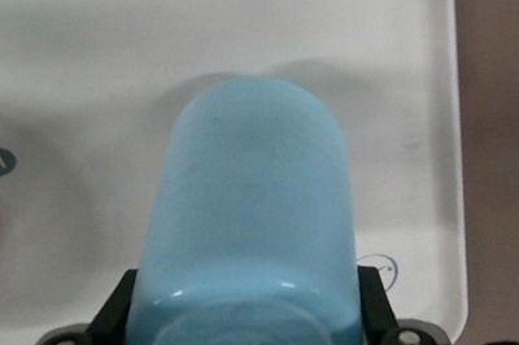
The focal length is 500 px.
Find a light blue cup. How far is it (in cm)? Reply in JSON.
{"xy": [244, 318], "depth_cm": 11.2}
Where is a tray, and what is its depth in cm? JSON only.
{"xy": [51, 68], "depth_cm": 20.0}
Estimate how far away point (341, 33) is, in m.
0.199
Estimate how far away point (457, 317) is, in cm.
24.5
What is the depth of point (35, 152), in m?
0.212
